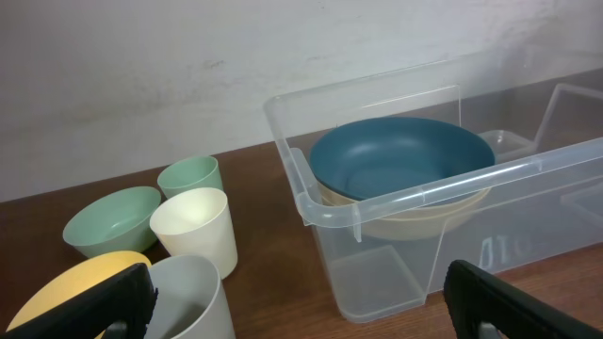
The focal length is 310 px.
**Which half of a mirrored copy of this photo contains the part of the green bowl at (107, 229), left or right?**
right

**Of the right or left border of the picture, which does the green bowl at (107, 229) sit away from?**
right

